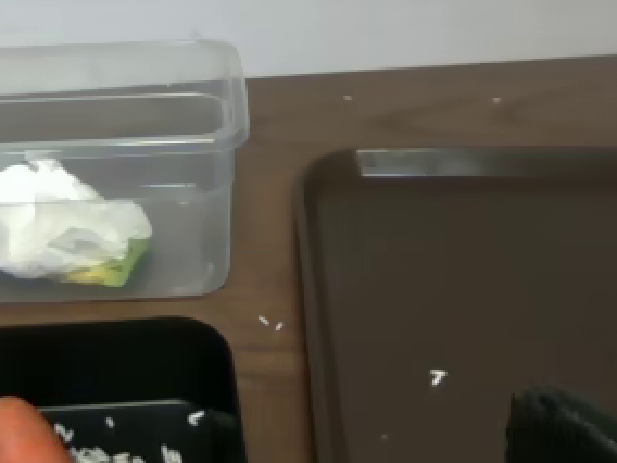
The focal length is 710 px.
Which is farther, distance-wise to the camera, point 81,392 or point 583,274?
point 583,274

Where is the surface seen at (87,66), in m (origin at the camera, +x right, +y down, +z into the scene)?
(-0.134, -0.100, 0.409)

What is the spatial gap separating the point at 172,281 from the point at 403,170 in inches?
7.71

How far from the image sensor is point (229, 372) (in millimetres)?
287

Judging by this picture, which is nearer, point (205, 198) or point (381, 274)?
point (205, 198)

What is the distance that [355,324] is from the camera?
0.364 m

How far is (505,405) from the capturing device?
0.328 metres

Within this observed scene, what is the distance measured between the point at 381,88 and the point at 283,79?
0.084 meters

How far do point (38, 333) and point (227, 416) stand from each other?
8.6cm

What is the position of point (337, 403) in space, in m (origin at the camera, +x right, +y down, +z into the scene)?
(0.011, 0.074, 0.322)

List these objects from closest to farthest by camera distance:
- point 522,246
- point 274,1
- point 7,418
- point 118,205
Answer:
point 7,418 → point 118,205 → point 522,246 → point 274,1

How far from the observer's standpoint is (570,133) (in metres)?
0.552

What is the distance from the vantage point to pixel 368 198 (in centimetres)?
46.2

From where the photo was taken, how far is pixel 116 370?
0.300m

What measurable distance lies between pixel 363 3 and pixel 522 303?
328mm

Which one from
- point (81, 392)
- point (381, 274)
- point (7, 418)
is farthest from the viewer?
point (381, 274)

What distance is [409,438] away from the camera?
1.016 feet

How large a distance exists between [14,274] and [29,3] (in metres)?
0.307

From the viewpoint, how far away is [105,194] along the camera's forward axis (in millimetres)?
318

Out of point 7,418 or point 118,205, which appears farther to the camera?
point 118,205

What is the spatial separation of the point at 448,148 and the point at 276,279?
171mm

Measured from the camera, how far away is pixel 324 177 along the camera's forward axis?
1.578ft

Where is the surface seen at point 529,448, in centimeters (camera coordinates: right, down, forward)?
(2.7, 2.8, 10.0)
